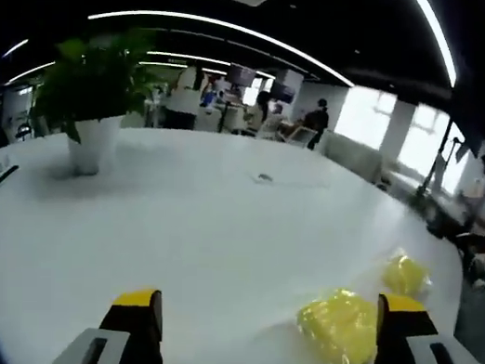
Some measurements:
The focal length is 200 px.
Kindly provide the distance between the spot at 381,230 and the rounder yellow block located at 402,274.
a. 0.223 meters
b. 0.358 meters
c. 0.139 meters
a
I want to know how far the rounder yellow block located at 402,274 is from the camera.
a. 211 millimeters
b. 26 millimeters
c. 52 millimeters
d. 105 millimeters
a
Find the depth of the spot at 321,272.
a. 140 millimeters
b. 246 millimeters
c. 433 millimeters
b
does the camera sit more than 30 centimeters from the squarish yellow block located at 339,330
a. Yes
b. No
b
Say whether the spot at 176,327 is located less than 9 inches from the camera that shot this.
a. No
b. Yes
b
